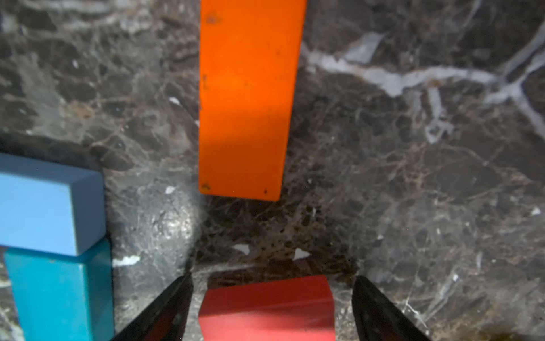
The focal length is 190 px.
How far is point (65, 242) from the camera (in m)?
0.072
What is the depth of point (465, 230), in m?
0.091
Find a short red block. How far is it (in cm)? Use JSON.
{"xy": [286, 309], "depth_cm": 7.9}
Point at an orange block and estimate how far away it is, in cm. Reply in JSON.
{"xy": [250, 31], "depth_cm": 5.5}
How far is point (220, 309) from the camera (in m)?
0.081
